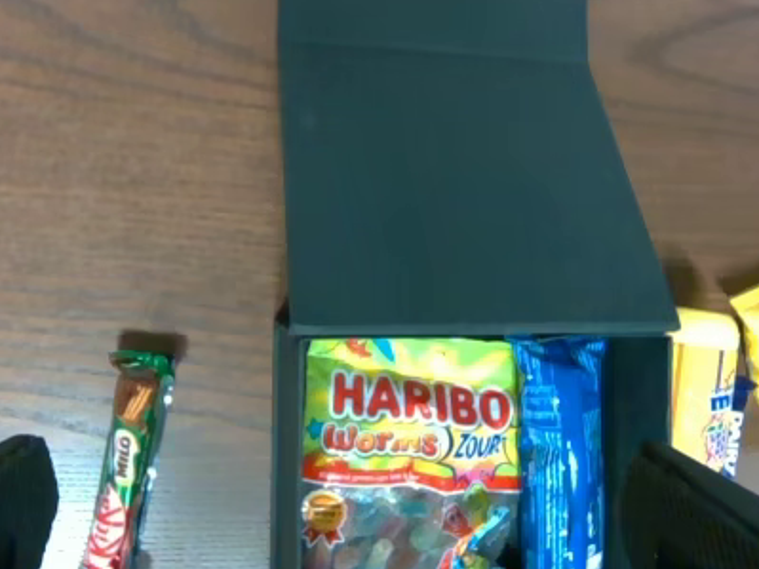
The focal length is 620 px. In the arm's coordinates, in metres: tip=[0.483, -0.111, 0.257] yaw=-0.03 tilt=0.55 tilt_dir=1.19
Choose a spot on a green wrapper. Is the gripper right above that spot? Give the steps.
Green wrapper: at (143, 383)
Spot straight below the gripper: (233, 336)
Offset right in the image ≈ -0.046 m
Offset up in the image ≈ -0.022 m
Image right, in the arm's axes = (cos(yaw), sin(yaw)) = (cos(-0.03), sin(-0.03)) = (1.000, -0.030)
Image up, in the arm's axes = (-sin(yaw), cos(yaw)) = (0.030, 1.000)
Move = offset right * image right + offset up * image up = -0.046 * (1.000, -0.030) + (-0.022) * (0.030, 1.000) = (-0.047, -0.021) m
New position = tip + move = (0.483, -0.111) + (-0.047, -0.021) = (0.436, -0.132) m
Distance to move = sqrt((-0.047)^2 + (-0.021)^2) = 0.051 m
Lined up (within 0.02 m)? 0.051 >= 0.02, so no
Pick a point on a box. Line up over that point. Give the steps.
Box: at (468, 235)
Spot straight below the gripper: (233, 336)
Offset right in the image ≈ 0.114 m
Offset up in the image ≈ 0.056 m
Image right, in the arm's axes = (cos(yaw), sin(yaw)) = (cos(-0.03), sin(-0.03)) = (1.000, -0.030)
Image up, in the arm's axes = (-sin(yaw), cos(yaw)) = (0.030, 1.000)
Move = offset right * image right + offset up * image up = 0.114 * (1.000, -0.030) + 0.056 * (0.030, 1.000) = (0.116, 0.053) m
New position = tip + move = (0.483, -0.111) + (0.116, 0.053) = (0.599, -0.058) m
Distance to move = sqrt(0.116^2 + 0.053^2) = 0.128 m
Already lined up (within 0.02 m)? 0.128 >= 0.02, so no
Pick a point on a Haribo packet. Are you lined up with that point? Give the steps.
Haribo packet: at (409, 438)
Spot straight below the gripper: (233, 336)
Offset right in the image ≈ 0.098 m
Offset up in the image ≈ -0.056 m
Image right, in the arm's axes = (cos(yaw), sin(yaw)) = (cos(-0.03), sin(-0.03)) = (1.000, -0.030)
Image up, in the arm's axes = (-sin(yaw), cos(yaw)) = (0.030, 1.000)
Move = offset right * image right + offset up * image up = 0.098 * (1.000, -0.030) + (-0.056) * (0.030, 1.000) = (0.096, -0.059) m
New position = tip + move = (0.483, -0.111) + (0.096, -0.059) = (0.579, -0.170) m
Distance to move = sqrt(0.096^2 + (-0.059)^2) = 0.113 m
Lined up (within 0.02 m)? 0.113 >= 0.02, so no
